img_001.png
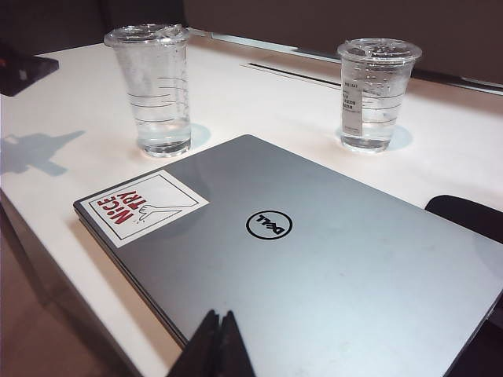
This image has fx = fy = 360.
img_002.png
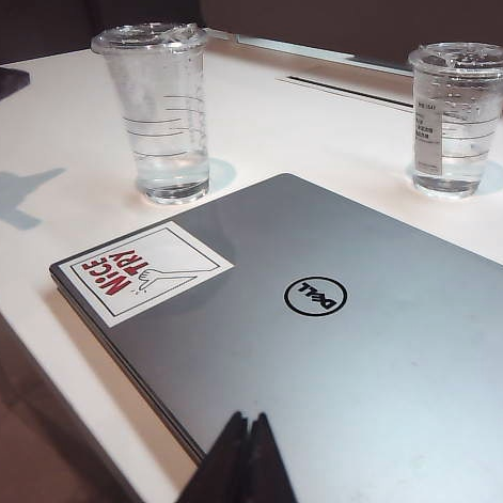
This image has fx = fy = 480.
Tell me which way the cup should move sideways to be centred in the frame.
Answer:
left
